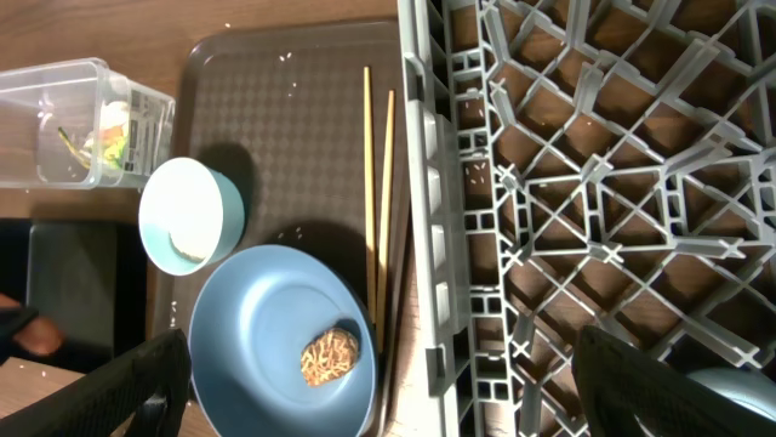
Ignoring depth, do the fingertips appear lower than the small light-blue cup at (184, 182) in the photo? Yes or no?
yes

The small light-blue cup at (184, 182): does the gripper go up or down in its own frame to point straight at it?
down

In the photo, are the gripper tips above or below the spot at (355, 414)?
above

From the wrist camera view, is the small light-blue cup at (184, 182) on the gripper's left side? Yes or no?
yes

